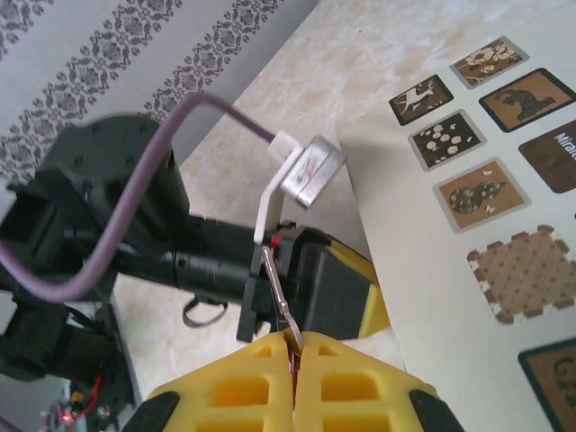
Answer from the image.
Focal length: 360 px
Depth to the point at (248, 303), please. Use millimetres. Spell it out. Answer: Two hundred five millimetres
Can you tell how far the point at (234, 187) is from the camera, in millimetres? Spell it out. Answer: Five hundred twenty-three millimetres
I'd like the distance from the camera to the point at (349, 22). Use millimetres. Spell it out. Answer: Five hundred eighty-six millimetres
Going by depth from the camera, is the point at (542, 346) the nearer one relative to the point at (547, 190)? (Y/N) Answer: Y
